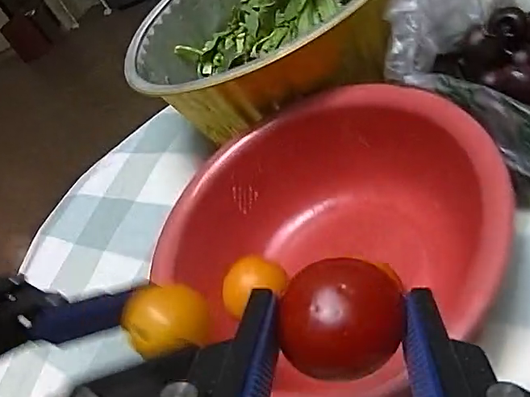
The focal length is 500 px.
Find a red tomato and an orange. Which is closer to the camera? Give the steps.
Red tomato: at (339, 311), depth ≈ 11.3 cm
Orange: at (164, 318), depth ≈ 18.0 cm
Compare the depths: 11.3 < 18.0
Answer: red tomato
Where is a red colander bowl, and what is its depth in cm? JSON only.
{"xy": [379, 173], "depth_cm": 30.6}
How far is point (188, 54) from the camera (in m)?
0.429
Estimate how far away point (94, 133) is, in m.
1.662
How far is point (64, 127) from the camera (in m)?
1.815
